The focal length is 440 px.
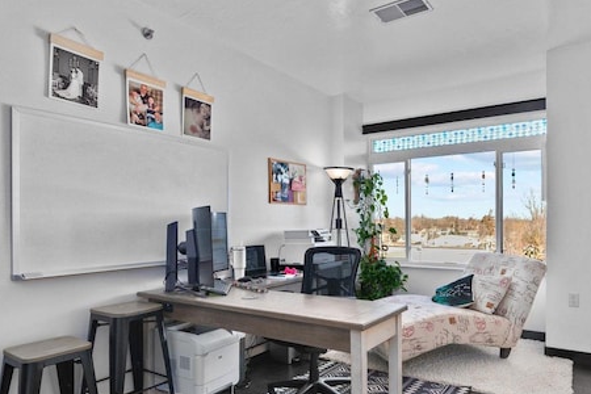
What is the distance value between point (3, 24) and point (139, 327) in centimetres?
187

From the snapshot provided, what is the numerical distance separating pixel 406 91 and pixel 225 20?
7.76 feet

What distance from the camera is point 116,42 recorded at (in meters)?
2.95

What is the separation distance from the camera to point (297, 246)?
14.6ft

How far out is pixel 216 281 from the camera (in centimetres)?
301

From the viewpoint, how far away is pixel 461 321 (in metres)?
3.39

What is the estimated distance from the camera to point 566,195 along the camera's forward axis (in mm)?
3538

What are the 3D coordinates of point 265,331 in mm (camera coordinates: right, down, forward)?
(-153, 716, 2303)

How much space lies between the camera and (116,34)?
116 inches

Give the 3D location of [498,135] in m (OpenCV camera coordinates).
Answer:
(2.22, -0.67, 4.63)

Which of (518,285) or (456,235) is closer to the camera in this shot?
(518,285)

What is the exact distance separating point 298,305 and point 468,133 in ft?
11.2

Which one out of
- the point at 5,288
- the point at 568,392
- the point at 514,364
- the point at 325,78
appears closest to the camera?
the point at 5,288

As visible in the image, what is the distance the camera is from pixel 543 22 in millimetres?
3203

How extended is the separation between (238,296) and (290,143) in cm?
215

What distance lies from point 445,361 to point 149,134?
291 centimetres

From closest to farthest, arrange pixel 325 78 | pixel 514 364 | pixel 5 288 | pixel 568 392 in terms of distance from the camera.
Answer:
pixel 5 288, pixel 568 392, pixel 514 364, pixel 325 78

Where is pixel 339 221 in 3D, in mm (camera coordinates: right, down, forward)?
(495, 272, 4797)

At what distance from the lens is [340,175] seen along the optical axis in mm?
4778

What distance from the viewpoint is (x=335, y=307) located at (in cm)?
226

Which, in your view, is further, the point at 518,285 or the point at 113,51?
the point at 518,285

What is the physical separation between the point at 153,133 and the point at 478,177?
3456mm
